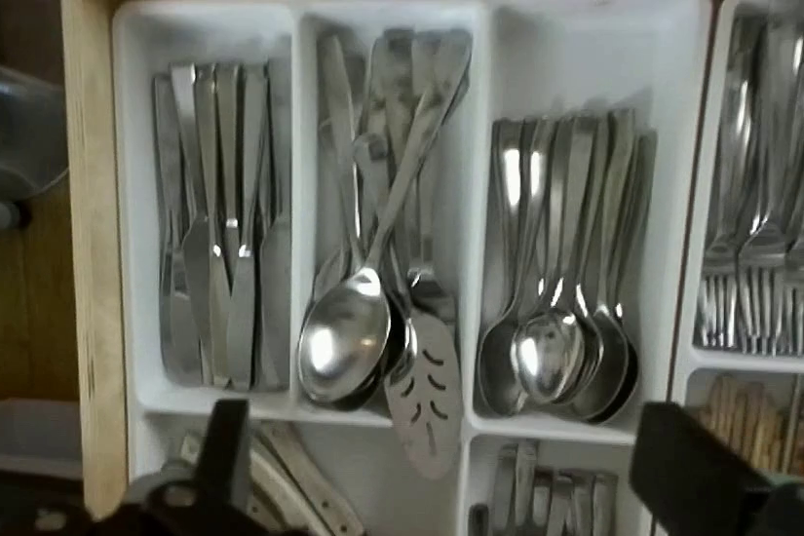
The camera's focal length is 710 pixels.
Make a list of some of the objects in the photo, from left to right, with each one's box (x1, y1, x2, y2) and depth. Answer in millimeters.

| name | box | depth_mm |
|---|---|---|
| silver table knife | [256, 58, 291, 390] | 513 |
| large silver serving spoon | [297, 30, 472, 404] | 479 |
| silver spoon | [478, 119, 555, 416] | 469 |
| silver spoon | [511, 118, 595, 404] | 460 |
| silver spoon | [570, 109, 636, 419] | 458 |

